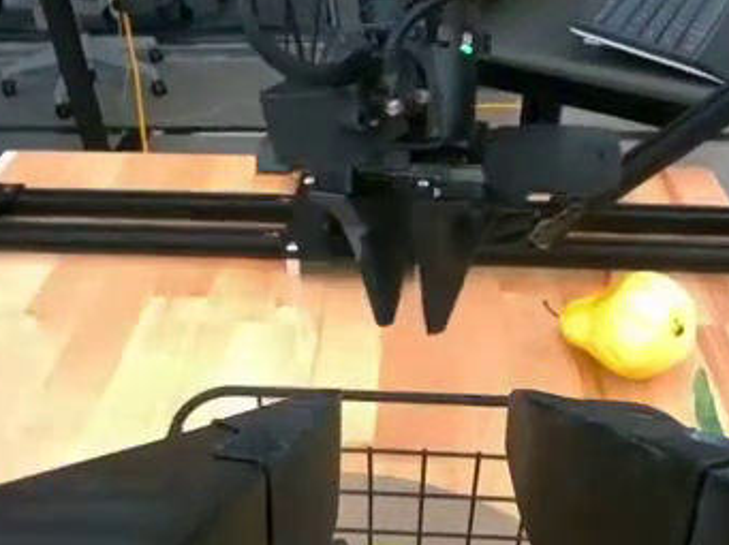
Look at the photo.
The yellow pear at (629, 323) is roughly 3 inches across.
